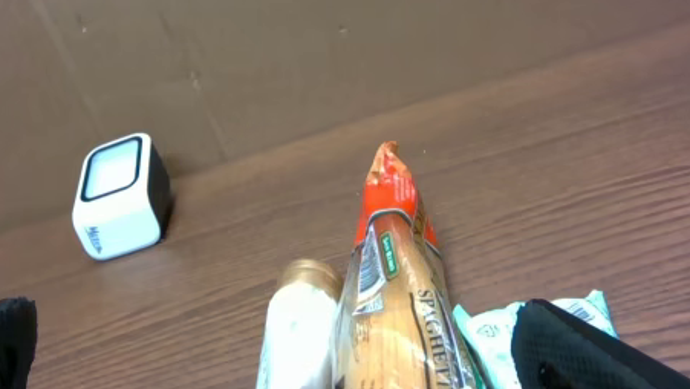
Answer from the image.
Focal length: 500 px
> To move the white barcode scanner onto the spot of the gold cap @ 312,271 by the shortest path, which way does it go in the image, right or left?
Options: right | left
right
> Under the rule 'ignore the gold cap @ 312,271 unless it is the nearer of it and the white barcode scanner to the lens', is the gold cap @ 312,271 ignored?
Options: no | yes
no
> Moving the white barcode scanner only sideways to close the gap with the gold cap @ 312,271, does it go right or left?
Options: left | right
right
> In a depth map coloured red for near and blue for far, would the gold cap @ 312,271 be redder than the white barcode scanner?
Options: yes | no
yes
